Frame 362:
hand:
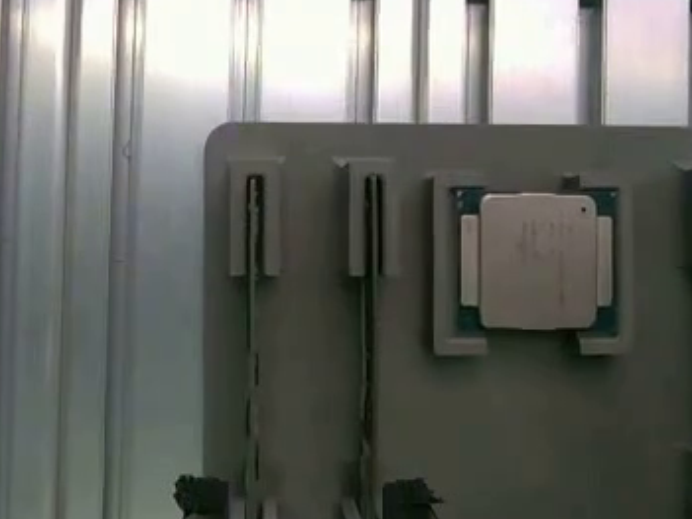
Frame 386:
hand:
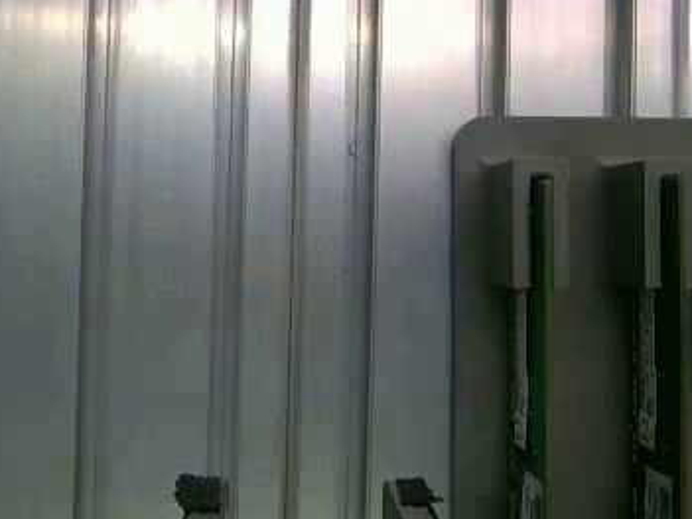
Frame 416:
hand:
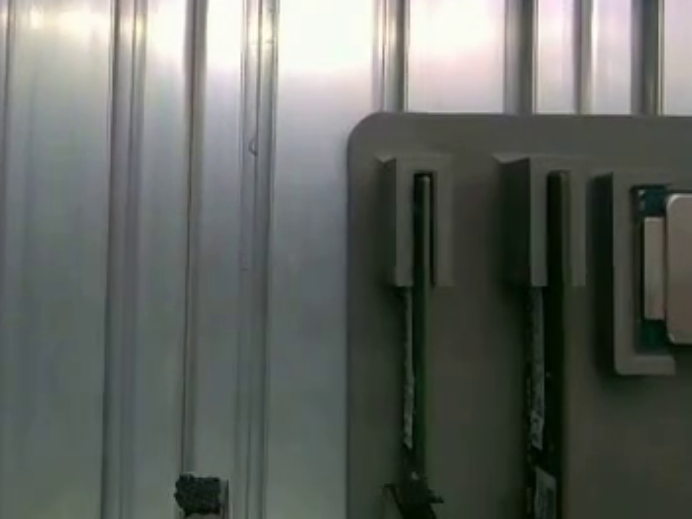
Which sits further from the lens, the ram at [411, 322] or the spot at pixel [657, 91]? spot at pixel [657, 91]
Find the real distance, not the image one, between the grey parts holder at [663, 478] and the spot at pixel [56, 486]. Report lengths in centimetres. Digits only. 18.0
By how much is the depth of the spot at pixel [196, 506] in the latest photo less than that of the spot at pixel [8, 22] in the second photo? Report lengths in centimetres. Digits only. 8.2
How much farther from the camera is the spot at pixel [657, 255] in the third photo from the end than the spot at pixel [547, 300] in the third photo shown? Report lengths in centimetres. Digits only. 5.5
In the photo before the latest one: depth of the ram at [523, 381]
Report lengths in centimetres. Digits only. 23.1
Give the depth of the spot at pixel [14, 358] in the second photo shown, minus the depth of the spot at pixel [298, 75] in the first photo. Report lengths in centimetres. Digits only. -3.6
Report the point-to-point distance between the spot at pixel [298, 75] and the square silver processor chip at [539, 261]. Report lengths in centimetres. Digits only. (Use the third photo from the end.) 9.9
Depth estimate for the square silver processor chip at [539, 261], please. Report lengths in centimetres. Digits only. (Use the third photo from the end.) 25.2
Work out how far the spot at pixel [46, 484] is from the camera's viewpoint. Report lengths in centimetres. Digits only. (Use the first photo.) 25.5
